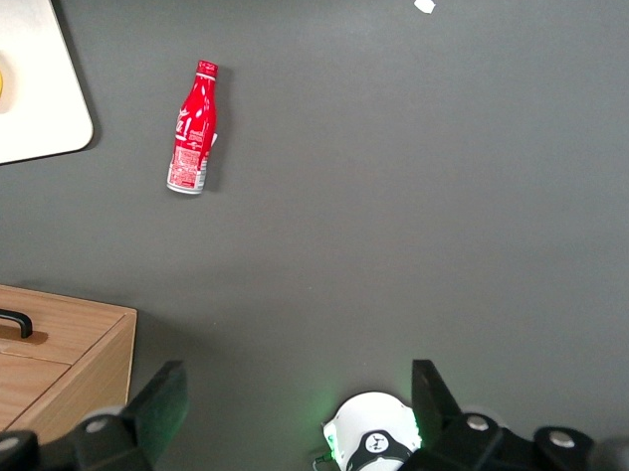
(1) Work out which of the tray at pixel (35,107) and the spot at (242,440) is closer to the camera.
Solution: The tray at pixel (35,107).
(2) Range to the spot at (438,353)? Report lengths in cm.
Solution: Roughly 73.1cm.
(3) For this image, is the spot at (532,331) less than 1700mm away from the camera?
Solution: Yes.
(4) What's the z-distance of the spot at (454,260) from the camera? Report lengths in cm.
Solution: Roughly 67.8cm.
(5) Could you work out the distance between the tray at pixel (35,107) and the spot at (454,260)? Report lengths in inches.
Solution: Roughly 28.2in.
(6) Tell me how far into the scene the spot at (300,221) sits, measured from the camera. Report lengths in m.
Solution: Roughly 0.646m.
